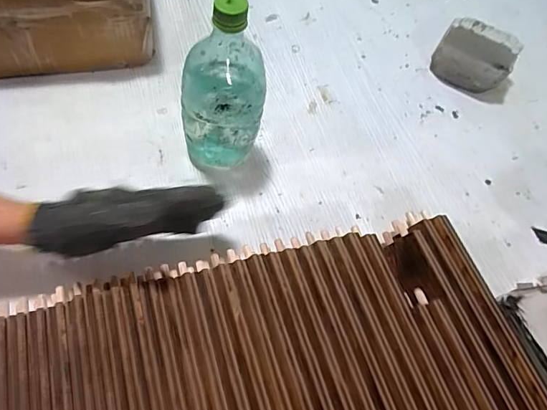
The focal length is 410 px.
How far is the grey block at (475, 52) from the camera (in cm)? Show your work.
Edges: (439, 41), (511, 73)
Actual size ≈ 11.2 cm
Size in pixels = √((511 - 439)² + (73 - 41)²) = 79 px
Distance from the camera = focal length × actual size / size in pixels = 410 × 11.2 / 79 = 58.1 cm
